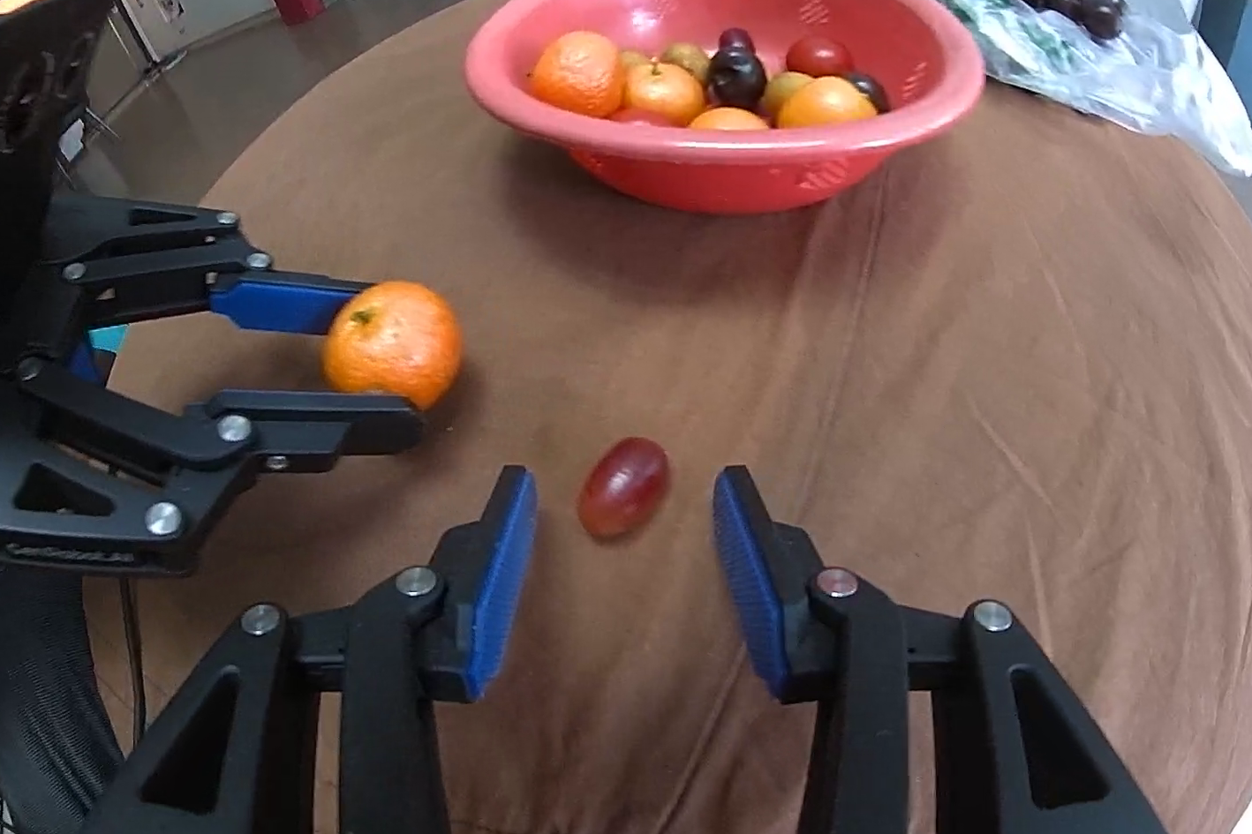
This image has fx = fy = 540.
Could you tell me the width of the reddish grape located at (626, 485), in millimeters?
About 18 mm.
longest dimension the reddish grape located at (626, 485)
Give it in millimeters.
About 27 mm.
